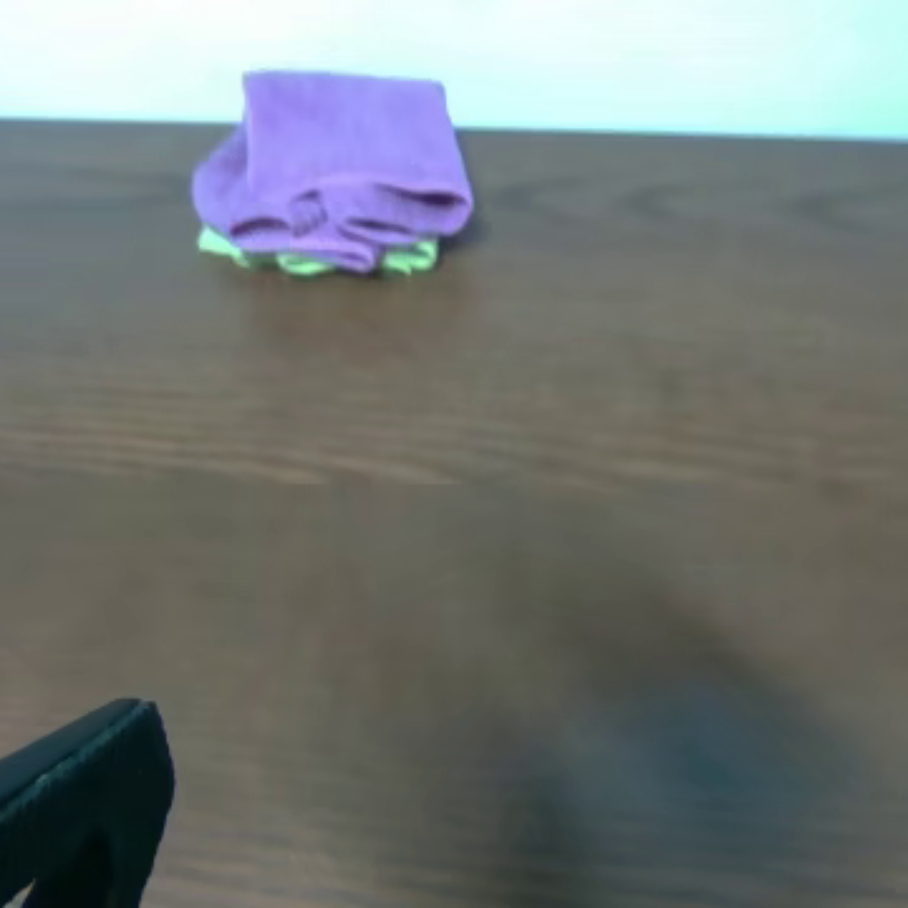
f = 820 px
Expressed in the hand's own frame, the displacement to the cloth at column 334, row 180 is 0.11 m left, 0.01 m up and 0.39 m forward.
